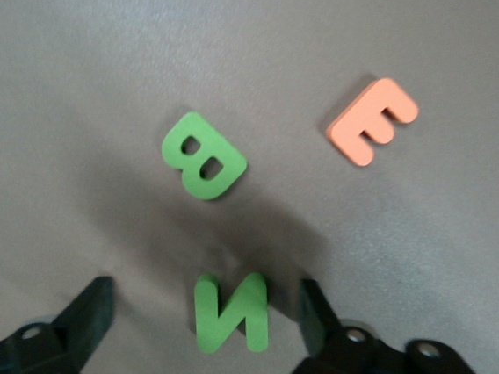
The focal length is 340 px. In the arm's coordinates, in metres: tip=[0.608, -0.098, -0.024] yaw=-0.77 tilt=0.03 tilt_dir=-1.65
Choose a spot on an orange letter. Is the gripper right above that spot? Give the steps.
Orange letter: pixel (362, 117)
Going straight down, the gripper lands at: (206, 295)
Error right in the picture: about 0.064 m
Error up in the picture: about 0.082 m
Picture right, in the arm's axes = (cos(yaw), sin(yaw)) = (cos(-0.77), sin(-0.77)) = (0.718, -0.696)
Picture up, in the arm's axes = (-sin(yaw), cos(yaw)) = (0.696, 0.718)
Move = error right * picture right + error up * picture up = 0.064 * (0.718, -0.696) + 0.082 * (0.696, 0.718) = (0.103, 0.014) m
Target = tip + move = (0.608, -0.098) + (0.103, 0.014) = (0.711, -0.084) m
Distance to move = sqrt(0.103^2 + 0.014^2) = 0.104 m
Lined up (within 0.02 m)? 0.104 >= 0.02, so no
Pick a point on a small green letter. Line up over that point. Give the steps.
Small green letter: pixel (247, 305)
Going straight down, the gripper lands at: (206, 295)
Error right in the picture: about 0.018 m
Error up in the picture: about 0.008 m, after correcting for the viewing angle (in raw pixels, the point is below the landing spot)
Picture right, in the arm's axes = (cos(yaw), sin(yaw)) = (cos(-0.77), sin(-0.77)) = (0.718, -0.696)
Picture up, in the arm's axes = (-sin(yaw), cos(yaw)) = (0.696, 0.718)
Move = error right * picture right + error up * picture up = 0.018 * (0.718, -0.696) + 0.008 * (0.696, 0.718) = (0.018, -0.007) m
Target = tip + move = (0.608, -0.098) + (0.018, -0.007) = (0.626, -0.105) m
Distance to move = sqrt(0.018^2 + (-0.007)^2) = 0.019 m
Already lined up (within 0.02 m)? 0.019 < 0.02, so yes
